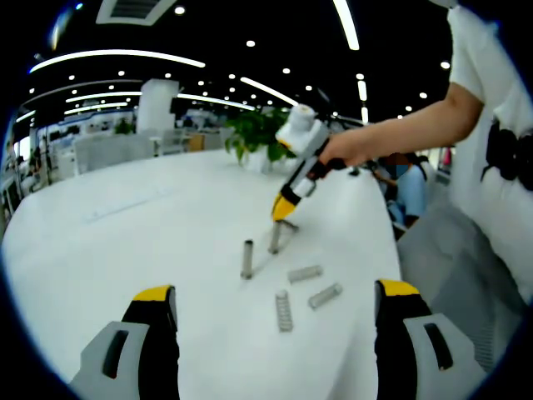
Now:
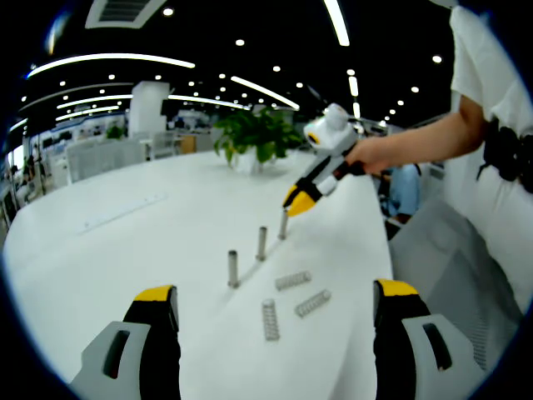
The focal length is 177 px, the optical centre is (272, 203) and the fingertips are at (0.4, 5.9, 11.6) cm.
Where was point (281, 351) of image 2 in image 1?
[293, 342]
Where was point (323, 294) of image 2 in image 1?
[335, 288]
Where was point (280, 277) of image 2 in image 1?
[292, 270]
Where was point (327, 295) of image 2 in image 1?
[339, 289]
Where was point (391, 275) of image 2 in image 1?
[399, 274]
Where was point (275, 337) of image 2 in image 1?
[289, 328]
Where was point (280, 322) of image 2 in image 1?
[293, 313]
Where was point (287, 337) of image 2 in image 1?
[300, 329]
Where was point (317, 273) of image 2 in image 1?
[328, 268]
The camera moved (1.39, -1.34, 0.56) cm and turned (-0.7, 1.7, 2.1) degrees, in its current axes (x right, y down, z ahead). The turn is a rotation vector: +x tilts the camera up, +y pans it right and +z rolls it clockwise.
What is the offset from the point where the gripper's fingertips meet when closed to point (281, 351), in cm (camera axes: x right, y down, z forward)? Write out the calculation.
Same point in image 1: (293, 342)
Lens distortion: too large to triangulate
Depth ≈ 13.7 cm
Right of the camera ≈ 0.9 cm
Down from the camera ≈ 15.4 cm
Offset = (right, down, depth) - fingertips = (0.9, 15.4, 13.7) - (0.4, 5.9, 11.6) = (0.5, 9.5, 2.1) cm
Between the fingers? no
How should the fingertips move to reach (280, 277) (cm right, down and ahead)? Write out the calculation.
Same point in image 1: (292, 270)
Lens distortion: too large to triangulate
Depth ≈ 24.2 cm
Right of the camera ≈ 1.1 cm
Down from the camera ≈ 10.8 cm
Offset = (right, down, depth) - fingertips = (1.1, 10.8, 24.2) - (0.4, 5.9, 11.6) = (0.7, 4.9, 12.6) cm
Between the fingers? no
